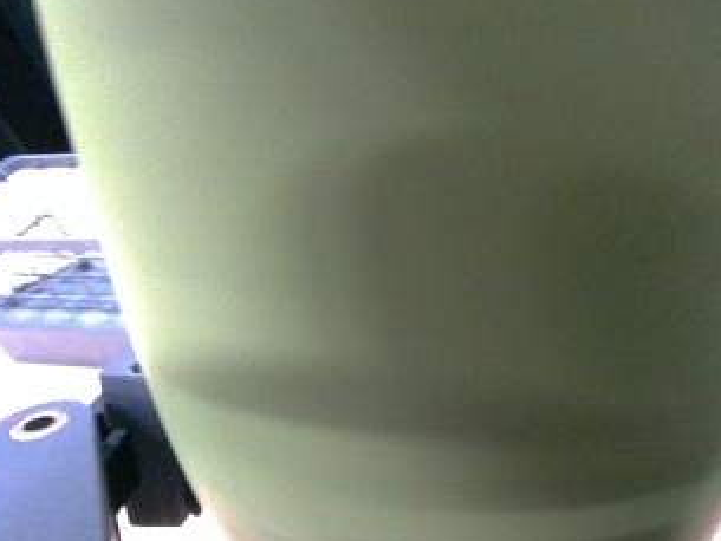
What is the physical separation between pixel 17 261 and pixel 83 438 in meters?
0.350

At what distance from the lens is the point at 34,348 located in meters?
0.338

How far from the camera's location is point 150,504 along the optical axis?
8.2 centimetres

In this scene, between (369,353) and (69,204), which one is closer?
(369,353)

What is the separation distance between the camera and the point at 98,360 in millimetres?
328

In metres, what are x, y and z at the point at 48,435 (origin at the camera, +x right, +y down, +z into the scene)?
(-0.040, 0.021, 0.069)

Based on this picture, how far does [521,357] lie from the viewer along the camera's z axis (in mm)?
47

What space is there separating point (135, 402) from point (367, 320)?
0.046 metres

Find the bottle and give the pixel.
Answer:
[464,225]

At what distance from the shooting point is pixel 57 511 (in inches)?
2.24

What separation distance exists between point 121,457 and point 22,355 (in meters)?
0.331

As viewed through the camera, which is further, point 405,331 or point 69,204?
point 69,204

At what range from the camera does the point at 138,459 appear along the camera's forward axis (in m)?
0.079

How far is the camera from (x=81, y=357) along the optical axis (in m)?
0.332

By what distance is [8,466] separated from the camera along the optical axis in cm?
6.4

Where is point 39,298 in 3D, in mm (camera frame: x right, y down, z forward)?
(-198, 18, 330)
